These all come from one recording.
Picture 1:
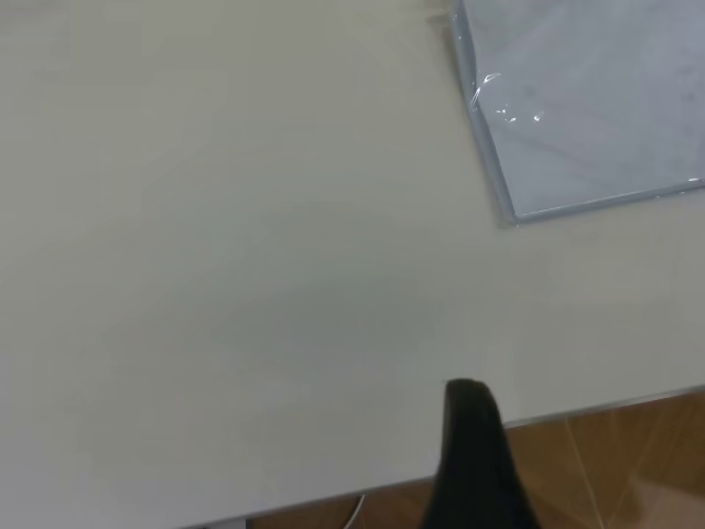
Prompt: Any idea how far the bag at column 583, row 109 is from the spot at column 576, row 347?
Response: About 8.4 in

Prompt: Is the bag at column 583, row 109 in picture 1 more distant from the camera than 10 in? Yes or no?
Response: Yes

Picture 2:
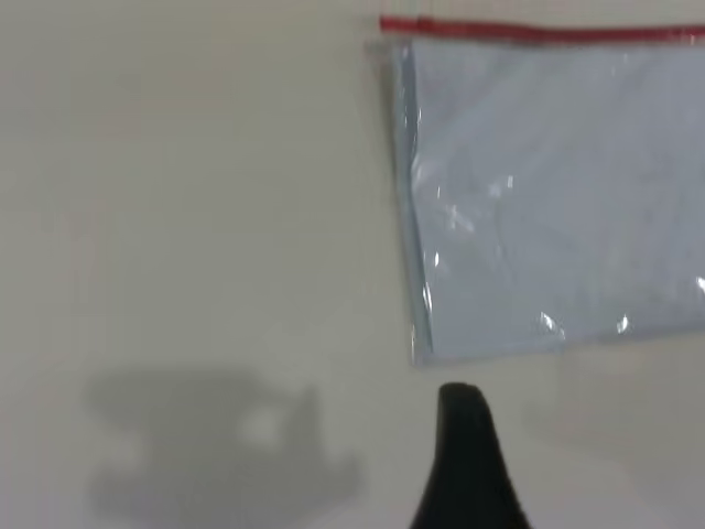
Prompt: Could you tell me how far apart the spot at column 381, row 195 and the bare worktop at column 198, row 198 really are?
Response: About 4.9 in

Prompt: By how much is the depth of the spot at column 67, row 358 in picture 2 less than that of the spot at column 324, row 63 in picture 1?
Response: 7.3 in

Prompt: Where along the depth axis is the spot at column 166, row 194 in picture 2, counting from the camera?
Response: About 17.4 in

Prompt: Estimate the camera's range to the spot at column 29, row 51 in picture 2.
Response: About 17.4 in

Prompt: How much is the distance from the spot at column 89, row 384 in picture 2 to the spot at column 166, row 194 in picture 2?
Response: About 5.1 in

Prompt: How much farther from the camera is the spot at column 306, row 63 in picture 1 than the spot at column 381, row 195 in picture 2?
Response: 5.1 in

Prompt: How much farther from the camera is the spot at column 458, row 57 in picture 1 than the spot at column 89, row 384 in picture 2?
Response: 7.1 in

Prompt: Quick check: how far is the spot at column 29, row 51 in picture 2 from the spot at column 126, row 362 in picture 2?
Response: About 8.3 in

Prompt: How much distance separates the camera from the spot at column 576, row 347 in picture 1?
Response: About 18.9 in

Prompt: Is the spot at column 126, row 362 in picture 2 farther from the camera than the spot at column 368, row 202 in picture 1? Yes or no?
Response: No

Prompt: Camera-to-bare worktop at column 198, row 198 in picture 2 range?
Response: About 17.6 in

